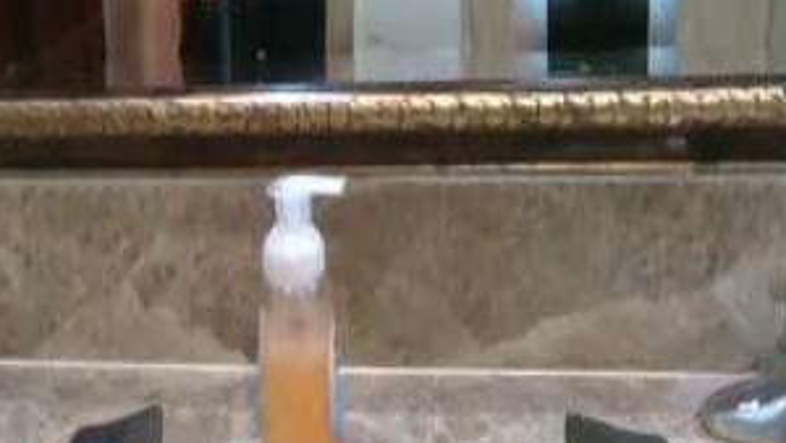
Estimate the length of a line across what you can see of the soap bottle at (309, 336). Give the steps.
Physical span ≈ 4.9 cm
Opposite edges: (260, 335), (336, 337)
Apparent span = √((336 − 260)² + (337 − 335)²) = 76 px
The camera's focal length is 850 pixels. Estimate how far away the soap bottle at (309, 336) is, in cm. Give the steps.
Distance = focal length × physical span ÷ apparent span = 850 × 4.9 ÷ 76 = 54.8 cm
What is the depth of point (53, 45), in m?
2.033
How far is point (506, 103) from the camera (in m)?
0.617
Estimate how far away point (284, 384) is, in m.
0.545
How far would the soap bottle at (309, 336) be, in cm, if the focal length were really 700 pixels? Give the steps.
Distance = focal length × physical span ÷ apparent span = 700 × 4.9 ÷ 76 = 45.1 cm
